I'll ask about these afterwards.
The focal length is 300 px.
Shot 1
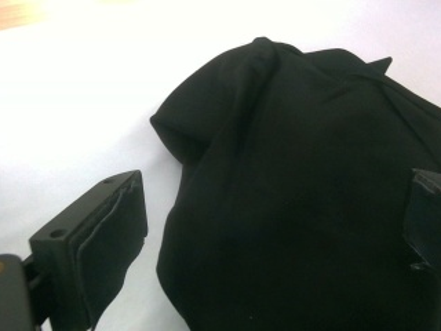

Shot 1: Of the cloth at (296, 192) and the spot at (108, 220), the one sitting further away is the cloth at (296, 192).
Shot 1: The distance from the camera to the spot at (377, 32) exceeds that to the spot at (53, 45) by 52 mm.
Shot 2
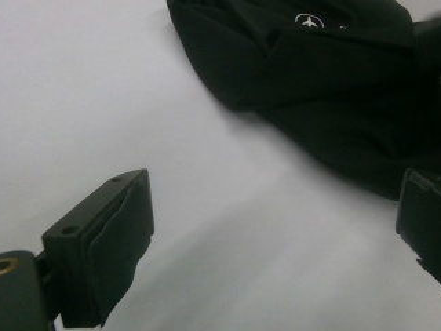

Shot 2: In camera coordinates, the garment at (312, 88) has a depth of 158 mm.
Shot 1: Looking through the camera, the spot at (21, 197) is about 184 mm away.
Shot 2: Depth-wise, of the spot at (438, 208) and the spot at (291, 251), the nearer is the spot at (438, 208).
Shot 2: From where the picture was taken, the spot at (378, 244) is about 141 mm away.
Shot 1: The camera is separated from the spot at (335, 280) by 130 mm.
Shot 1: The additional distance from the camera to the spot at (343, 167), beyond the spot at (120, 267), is 78 mm.
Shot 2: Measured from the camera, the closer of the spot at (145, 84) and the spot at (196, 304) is the spot at (196, 304).
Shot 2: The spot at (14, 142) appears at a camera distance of 159 mm.
